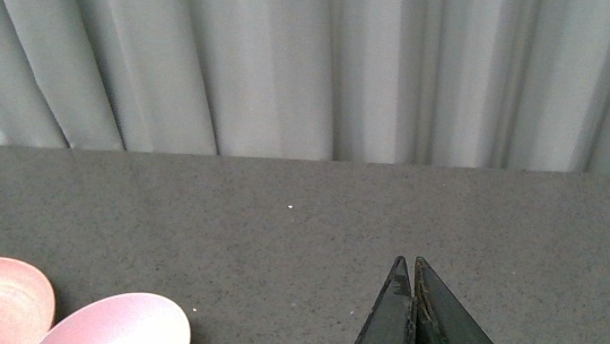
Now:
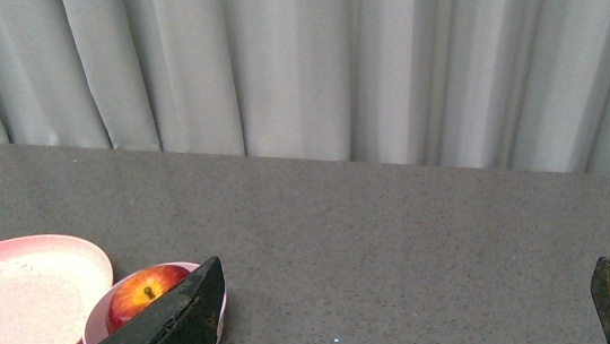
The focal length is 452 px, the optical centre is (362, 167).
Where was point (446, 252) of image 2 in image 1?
[439, 268]
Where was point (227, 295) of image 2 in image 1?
[191, 326]
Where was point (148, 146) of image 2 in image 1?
[109, 145]
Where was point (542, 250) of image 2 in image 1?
[545, 264]
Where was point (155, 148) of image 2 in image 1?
[117, 148]
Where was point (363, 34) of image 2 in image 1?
[345, 21]
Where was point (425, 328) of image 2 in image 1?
out of view
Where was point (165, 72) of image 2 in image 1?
[123, 64]
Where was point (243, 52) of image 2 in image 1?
[211, 41]
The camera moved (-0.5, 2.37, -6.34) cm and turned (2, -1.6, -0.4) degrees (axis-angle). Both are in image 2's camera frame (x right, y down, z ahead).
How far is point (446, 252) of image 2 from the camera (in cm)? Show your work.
Match in image 1: (439, 268)
Lens distortion: small
With the camera's turn undone = (439, 268) rotated by (-2, 1.6, 0.4) degrees = (452, 286)
Shift in y = 286 − 252 = 34 px
Pixels from centre = 286 − 167 = 119 px
Depth = (focal length × move down − pixels from centre × move ahead) ÷ shift = (452 × 2.37 − 119 × (-6.34)) ÷ 34 = (1071.24 − (-754.46)) ÷ 34 = 1825.7 ÷ 34 = 53.7 cm
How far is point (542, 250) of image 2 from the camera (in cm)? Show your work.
Match in image 1: (545, 264)
Lens distortion: small
With the camera's turn undone = (545, 264) rotated by (-2, 1.6, 0.4) degrees = (561, 283)
Shift in y = 283 − 250 = 33 px
Pixels from centre = 283 − 167 = 116 px
Depth = (focal length × move down − pixels from centre × move ahead) ÷ shift = (452 × 2.37 − 116 × (-6.34)) ÷ 33 = (1071.24 − (-735.44)) ÷ 33 = 1806.68 ÷ 33 = 54.7 cm
